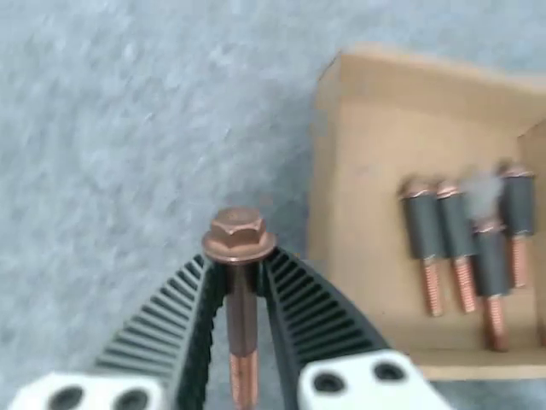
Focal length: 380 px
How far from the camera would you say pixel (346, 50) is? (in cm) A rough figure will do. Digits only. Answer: 19
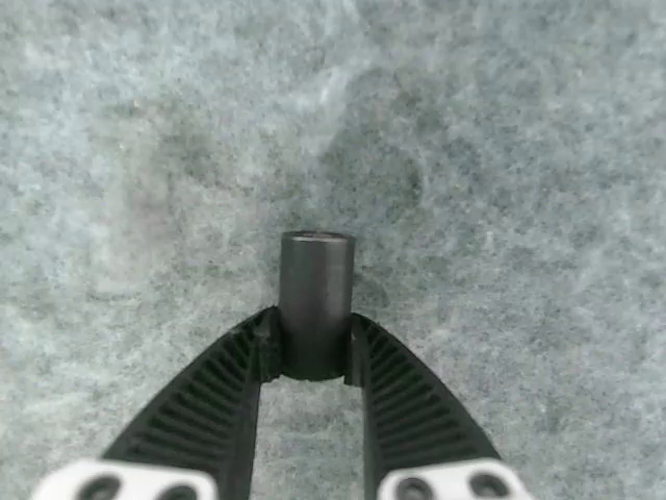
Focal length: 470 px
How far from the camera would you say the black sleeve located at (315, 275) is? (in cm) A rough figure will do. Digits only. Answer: 11
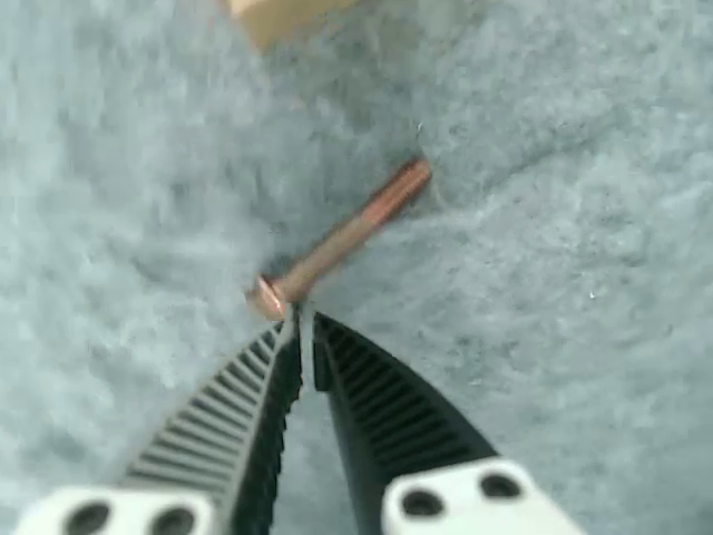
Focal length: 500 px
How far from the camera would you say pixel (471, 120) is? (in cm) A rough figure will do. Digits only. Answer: 17
